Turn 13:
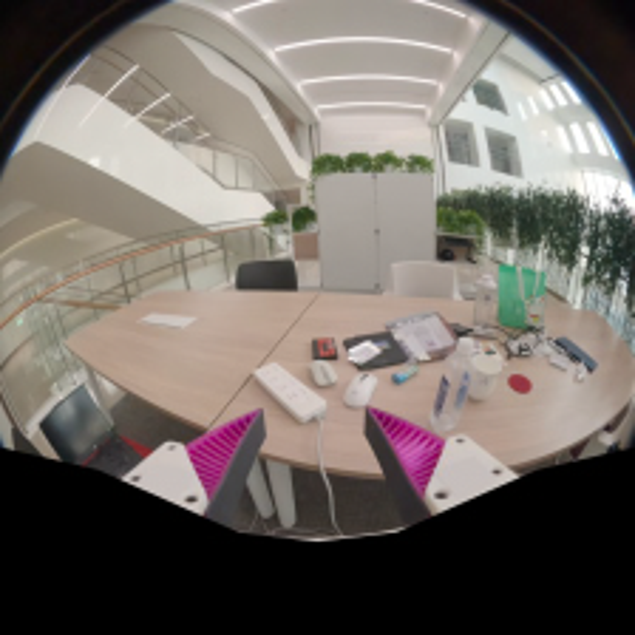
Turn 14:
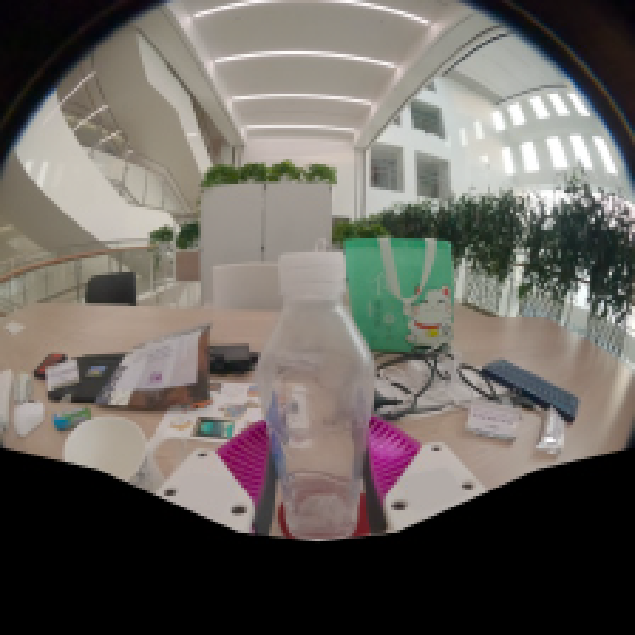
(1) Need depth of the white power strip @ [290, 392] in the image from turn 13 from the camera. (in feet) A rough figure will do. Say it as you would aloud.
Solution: Two feet.
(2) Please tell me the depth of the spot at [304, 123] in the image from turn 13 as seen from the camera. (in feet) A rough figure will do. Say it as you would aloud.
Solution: Twenty-one feet.
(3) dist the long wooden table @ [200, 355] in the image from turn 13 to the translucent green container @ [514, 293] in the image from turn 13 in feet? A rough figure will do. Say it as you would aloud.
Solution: Four feet.
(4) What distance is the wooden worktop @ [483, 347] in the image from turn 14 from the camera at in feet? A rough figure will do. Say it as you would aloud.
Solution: Two feet.
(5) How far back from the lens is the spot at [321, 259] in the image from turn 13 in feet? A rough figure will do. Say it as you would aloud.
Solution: Eleven feet.
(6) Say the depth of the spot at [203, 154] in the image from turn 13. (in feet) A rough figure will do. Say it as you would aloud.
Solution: Eleven feet.
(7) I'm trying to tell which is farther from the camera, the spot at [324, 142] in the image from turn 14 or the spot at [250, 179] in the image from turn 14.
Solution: The spot at [324, 142] in the image from turn 14.
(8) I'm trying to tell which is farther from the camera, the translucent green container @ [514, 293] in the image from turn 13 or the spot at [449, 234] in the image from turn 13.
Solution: The spot at [449, 234] in the image from turn 13.
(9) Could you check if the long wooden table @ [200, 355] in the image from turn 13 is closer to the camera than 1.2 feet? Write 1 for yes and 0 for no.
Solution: 0
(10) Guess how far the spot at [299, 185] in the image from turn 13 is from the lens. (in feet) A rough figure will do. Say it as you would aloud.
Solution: Twenty-three feet.
